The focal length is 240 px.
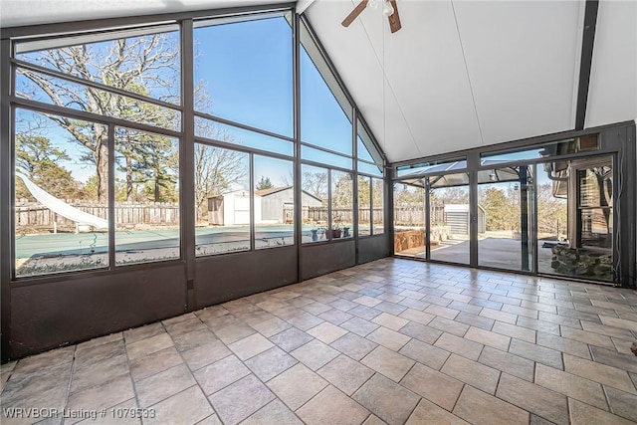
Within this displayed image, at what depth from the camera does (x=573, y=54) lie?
3.42 meters

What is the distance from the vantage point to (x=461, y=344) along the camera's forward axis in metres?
2.34

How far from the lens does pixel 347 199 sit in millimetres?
5770

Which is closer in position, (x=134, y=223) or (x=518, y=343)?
(x=518, y=343)

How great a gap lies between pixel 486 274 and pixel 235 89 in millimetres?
5779

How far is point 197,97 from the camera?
3363mm

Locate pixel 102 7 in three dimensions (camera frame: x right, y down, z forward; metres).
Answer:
(-2.23, -2.11, 2.50)

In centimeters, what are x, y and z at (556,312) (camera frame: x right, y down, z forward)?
(299, 125, 305)

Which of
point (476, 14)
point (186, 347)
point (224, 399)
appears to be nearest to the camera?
point (224, 399)

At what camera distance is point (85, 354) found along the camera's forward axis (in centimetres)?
224

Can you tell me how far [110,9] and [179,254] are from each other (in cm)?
279

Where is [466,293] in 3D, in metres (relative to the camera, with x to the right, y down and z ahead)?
(2.32, 1.26, 3.81)

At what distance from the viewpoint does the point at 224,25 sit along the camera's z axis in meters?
3.79

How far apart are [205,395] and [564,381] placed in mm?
2641

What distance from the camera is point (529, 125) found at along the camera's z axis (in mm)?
4523

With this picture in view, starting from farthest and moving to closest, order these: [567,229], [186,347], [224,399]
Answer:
1. [567,229]
2. [186,347]
3. [224,399]

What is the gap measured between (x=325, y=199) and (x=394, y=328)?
3095mm

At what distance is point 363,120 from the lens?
20.3 feet

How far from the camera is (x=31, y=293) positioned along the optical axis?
2.26 meters

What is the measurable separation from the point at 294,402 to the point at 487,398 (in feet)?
4.32

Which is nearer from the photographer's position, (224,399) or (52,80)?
(224,399)

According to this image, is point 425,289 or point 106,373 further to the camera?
point 425,289

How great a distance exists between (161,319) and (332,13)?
552 centimetres
